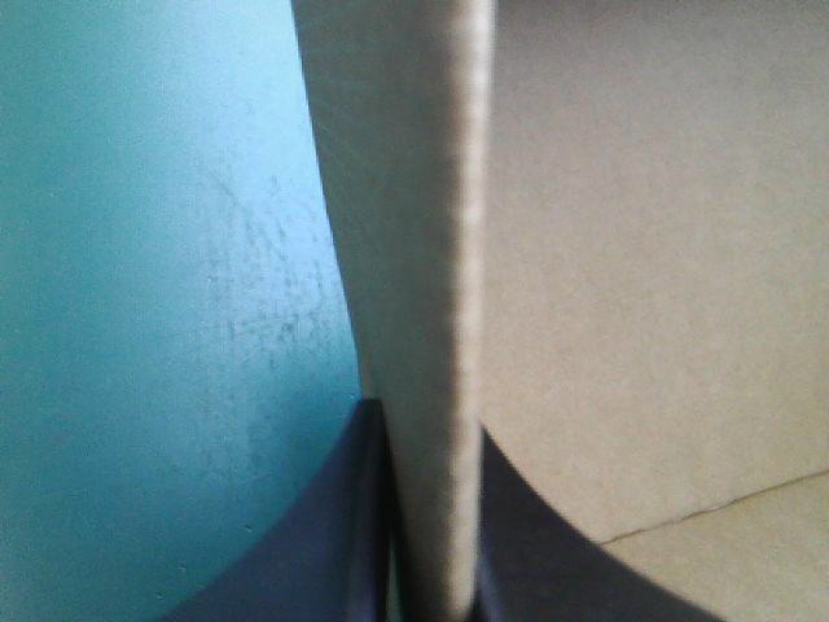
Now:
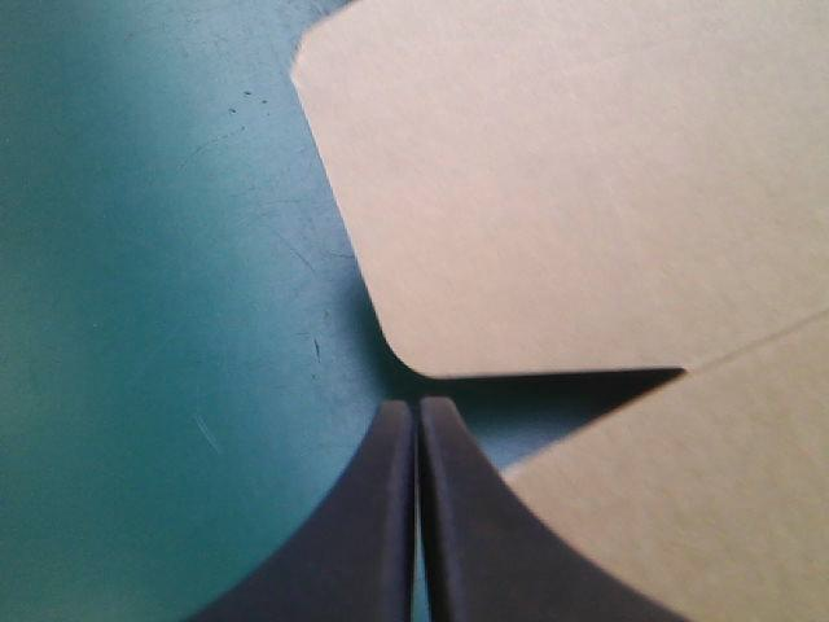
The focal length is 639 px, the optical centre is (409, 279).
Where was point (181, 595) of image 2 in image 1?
out of view
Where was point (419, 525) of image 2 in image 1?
on the gripper
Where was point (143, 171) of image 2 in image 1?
out of view
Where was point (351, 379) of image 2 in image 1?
out of view
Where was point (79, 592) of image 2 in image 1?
out of view
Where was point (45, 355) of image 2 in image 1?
out of view
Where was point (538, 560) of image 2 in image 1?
on the gripper
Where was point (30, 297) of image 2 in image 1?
out of view
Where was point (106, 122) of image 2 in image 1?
out of view
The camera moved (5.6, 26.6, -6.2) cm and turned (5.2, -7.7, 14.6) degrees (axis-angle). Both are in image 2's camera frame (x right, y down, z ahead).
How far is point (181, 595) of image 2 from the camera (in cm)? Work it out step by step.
In image 1: out of view, so can't triangulate
Depth by eye ~ 23.9 cm
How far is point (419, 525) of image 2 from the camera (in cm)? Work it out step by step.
In image 1: it moves with the camera, so can't triangulate
Depth by eye ~ 10.8 cm
